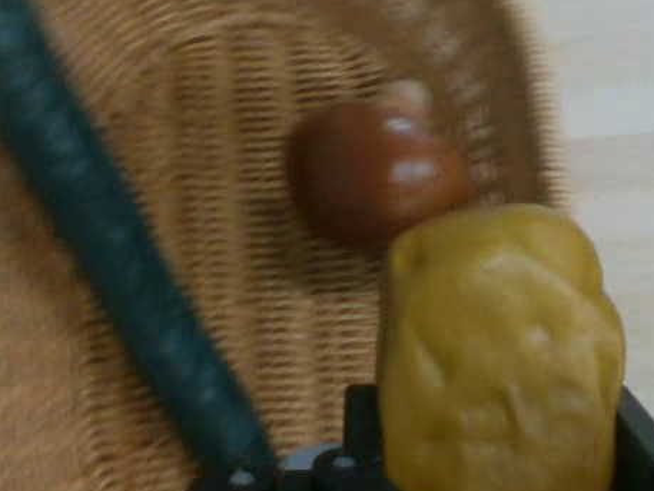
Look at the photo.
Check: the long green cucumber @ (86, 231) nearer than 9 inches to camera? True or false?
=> False
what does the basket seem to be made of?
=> it looks like woven wicker or something similar.
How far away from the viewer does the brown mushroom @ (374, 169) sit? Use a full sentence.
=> The photo places the brown mushroom @ (374, 169) at a depth of 13.0 inches.
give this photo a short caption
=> a gripper holds a lumpy yellow item over a woven basket with a long green item and a round brown one inside.
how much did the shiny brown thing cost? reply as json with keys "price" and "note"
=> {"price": null, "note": "can't tell the price from the photo"}
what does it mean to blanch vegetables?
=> boil briefly, then cool in ice water
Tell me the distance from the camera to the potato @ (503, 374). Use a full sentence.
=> In camera coordinates, the potato @ (503, 374) has a depth of 5.8 inches.
